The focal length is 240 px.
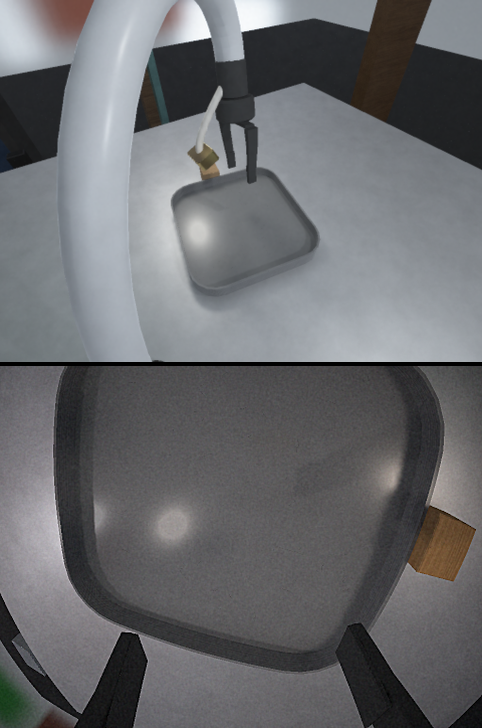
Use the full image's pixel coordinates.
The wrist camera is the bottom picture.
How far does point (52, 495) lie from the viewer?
0.199m

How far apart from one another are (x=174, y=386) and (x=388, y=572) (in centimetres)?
21.6

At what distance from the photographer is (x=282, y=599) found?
204 millimetres

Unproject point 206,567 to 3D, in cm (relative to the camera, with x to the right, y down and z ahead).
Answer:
(-2.9, 1.8, 20.2)

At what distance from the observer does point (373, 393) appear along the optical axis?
127mm

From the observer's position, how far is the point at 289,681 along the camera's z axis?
254 mm

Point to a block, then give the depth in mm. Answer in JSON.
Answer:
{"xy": [441, 545], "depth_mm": 123}

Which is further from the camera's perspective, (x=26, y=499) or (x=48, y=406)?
(x=26, y=499)

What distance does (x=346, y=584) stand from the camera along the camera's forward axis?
189mm

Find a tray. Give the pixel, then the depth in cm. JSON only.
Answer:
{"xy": [243, 501], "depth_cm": 17.4}

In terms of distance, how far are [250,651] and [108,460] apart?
0.730 feet

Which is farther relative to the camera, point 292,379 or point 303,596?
point 303,596

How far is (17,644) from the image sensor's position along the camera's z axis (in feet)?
5.116

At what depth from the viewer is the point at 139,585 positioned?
0.729 ft

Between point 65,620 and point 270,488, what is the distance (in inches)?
13.79

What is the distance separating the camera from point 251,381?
138mm

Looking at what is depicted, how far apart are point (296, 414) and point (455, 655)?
35.4cm

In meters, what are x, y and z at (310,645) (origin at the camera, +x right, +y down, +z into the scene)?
(0.071, 0.099, 0.222)
